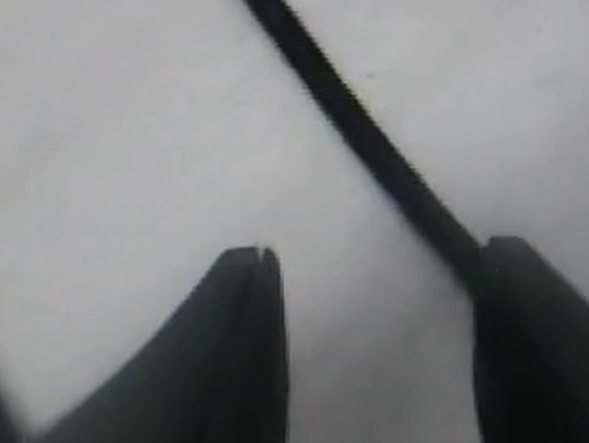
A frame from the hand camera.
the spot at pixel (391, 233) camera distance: 0.185 metres
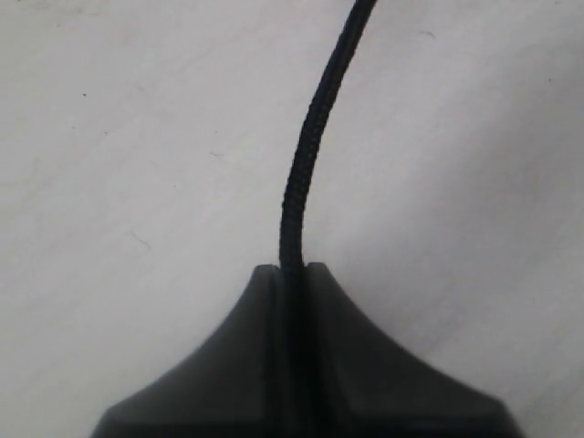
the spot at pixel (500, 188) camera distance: 0.192 metres
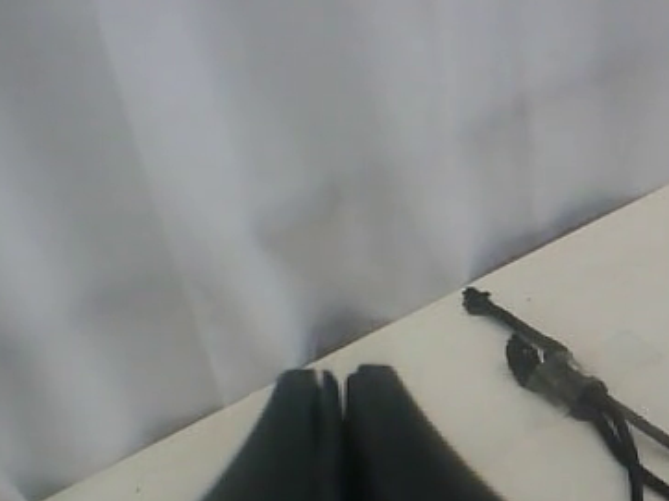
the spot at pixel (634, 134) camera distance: 0.652 metres
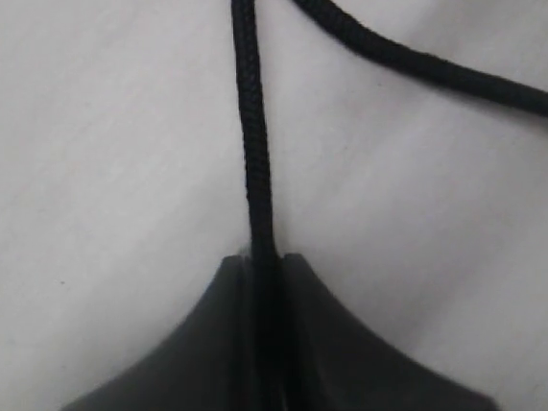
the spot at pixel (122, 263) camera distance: 0.130 metres
